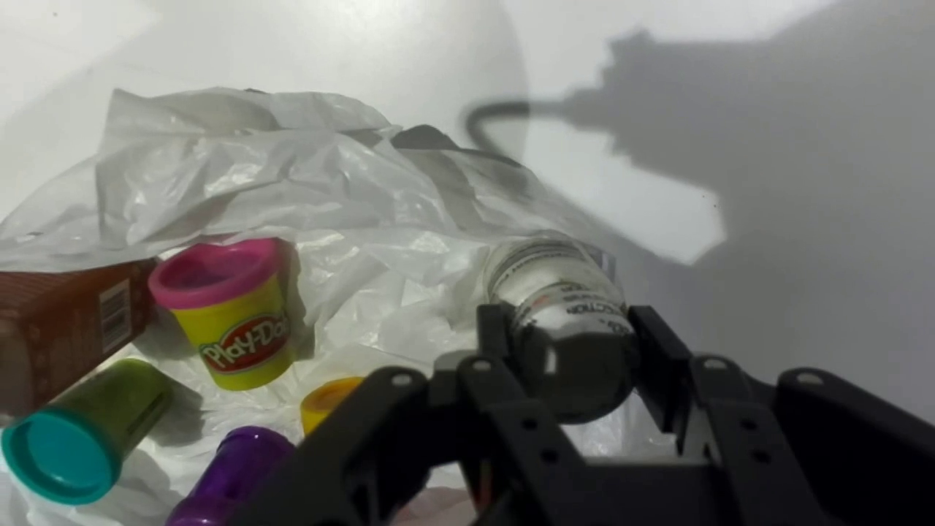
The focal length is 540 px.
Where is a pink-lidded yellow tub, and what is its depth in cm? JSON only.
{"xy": [234, 315], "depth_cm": 21.4}
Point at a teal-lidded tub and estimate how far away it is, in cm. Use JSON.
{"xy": [84, 438], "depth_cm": 23.2}
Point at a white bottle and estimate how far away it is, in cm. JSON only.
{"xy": [562, 292], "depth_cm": 15.9}
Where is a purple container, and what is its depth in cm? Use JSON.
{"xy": [234, 475], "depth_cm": 26.3}
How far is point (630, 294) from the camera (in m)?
0.24
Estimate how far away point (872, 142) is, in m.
0.20
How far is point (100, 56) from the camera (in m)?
0.22
